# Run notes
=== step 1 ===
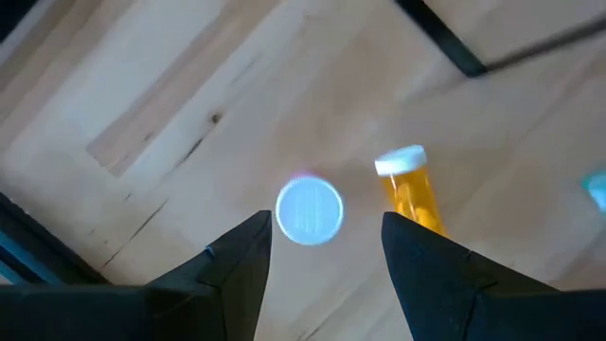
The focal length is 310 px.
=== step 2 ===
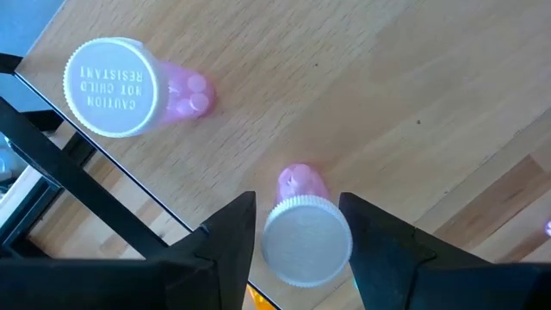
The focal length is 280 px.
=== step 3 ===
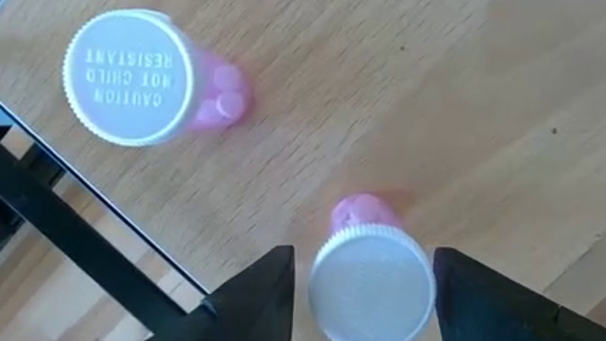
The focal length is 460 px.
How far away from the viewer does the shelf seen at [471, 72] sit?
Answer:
Roughly 0.145 m
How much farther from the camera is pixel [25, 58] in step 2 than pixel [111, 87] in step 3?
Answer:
0.042 m
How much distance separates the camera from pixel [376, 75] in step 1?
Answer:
Roughly 0.175 m
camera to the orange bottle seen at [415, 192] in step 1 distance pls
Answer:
Roughly 0.169 m
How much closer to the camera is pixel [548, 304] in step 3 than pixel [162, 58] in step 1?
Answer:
0.098 m
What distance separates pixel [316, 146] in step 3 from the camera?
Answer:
Roughly 0.152 m
